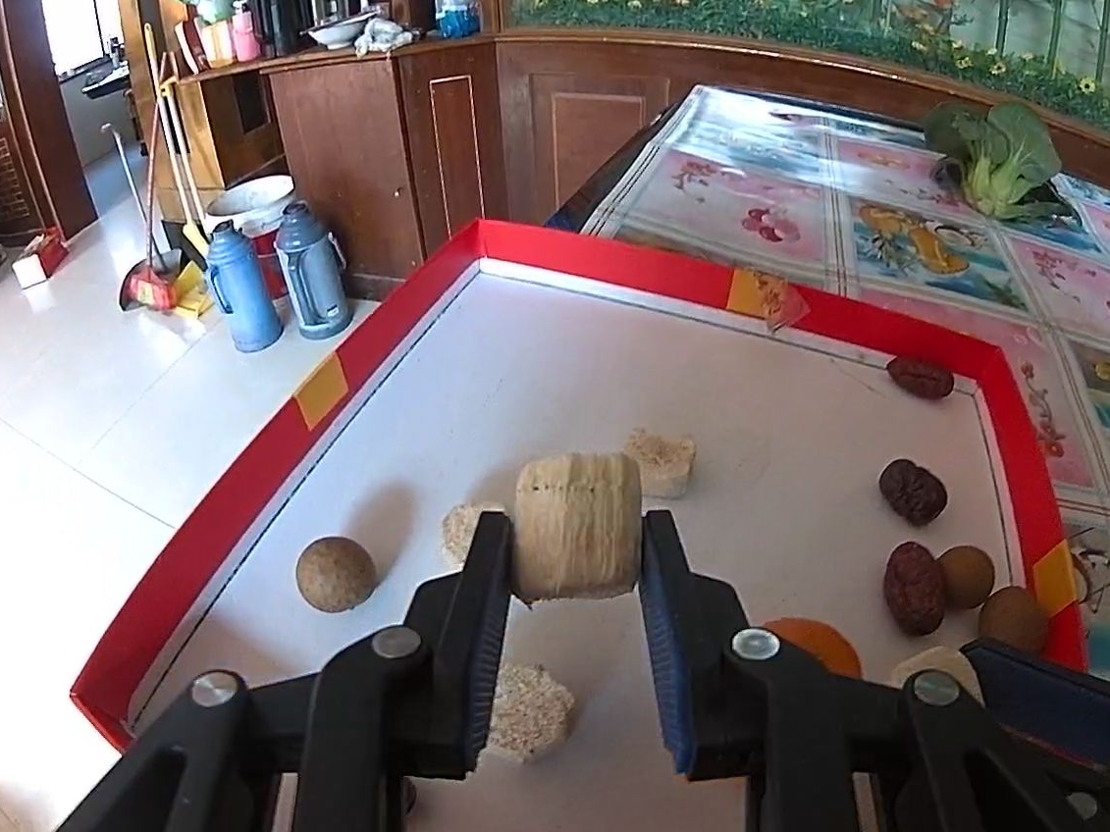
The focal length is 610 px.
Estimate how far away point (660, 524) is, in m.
0.111
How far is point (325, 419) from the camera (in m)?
0.201
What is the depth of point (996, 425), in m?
0.214
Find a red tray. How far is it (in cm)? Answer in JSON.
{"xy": [264, 460], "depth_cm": 17.5}
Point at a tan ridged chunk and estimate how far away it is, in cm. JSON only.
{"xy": [578, 526], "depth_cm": 10.6}
